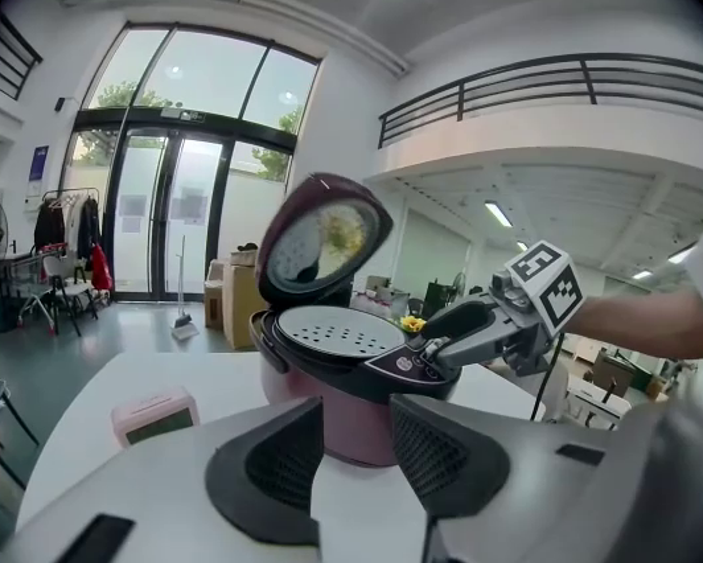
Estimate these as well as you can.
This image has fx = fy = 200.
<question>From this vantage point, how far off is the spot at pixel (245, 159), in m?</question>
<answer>2.551 meters</answer>
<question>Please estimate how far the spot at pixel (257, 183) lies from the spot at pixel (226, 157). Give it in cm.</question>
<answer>57.8 centimeters</answer>
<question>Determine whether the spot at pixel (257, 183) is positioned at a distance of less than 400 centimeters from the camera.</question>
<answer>yes</answer>
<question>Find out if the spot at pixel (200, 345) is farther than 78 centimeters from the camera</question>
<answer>yes</answer>
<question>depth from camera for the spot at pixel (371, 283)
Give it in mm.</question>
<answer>4029 millimeters</answer>
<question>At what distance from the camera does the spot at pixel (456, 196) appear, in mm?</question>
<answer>3592 millimeters</answer>
